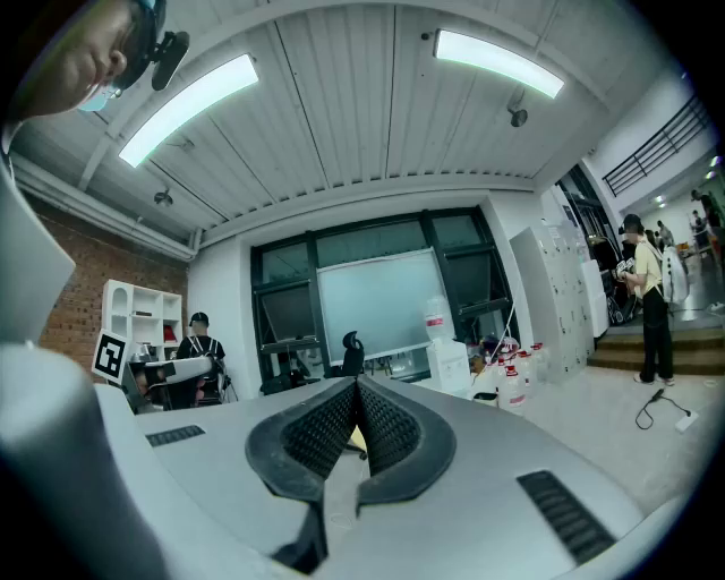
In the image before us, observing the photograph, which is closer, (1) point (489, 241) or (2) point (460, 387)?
(2) point (460, 387)

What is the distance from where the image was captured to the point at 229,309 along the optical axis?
1.884 m

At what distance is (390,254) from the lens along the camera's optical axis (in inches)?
89.91

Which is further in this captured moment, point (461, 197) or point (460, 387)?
point (461, 197)

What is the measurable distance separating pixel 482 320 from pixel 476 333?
0.737 ft

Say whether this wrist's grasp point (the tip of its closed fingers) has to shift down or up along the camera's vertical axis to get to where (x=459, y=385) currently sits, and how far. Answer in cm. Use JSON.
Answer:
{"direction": "down", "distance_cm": 80.4}

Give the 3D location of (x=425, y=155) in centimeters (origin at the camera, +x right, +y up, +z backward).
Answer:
(75.5, 156.5, -159.5)

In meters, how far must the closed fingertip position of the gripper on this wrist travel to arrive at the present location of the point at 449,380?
1.662

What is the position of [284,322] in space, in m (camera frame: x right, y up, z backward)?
(-1.028, -0.416, -2.247)

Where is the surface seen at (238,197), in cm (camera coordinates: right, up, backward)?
(-147.3, 115.4, -168.6)

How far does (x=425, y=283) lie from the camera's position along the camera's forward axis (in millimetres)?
2133

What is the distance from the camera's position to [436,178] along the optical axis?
1.904 metres

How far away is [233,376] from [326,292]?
1618 mm

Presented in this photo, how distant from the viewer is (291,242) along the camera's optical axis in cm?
233.5

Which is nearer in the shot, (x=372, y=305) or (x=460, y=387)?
(x=460, y=387)

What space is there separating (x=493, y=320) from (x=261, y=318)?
3432 mm

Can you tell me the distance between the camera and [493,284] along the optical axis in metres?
2.150

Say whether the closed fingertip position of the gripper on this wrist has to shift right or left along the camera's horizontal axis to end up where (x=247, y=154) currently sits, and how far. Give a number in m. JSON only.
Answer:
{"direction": "left", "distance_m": 1.055}

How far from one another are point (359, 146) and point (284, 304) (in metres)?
2.088

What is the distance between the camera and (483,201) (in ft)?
6.724

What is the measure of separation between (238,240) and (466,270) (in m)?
3.185

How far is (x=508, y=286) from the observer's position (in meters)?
1.935

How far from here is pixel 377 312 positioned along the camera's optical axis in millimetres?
2119

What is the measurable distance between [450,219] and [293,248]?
2395mm

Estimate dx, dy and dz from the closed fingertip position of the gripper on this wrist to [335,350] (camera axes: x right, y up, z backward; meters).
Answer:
(-0.288, -0.679, -1.971)
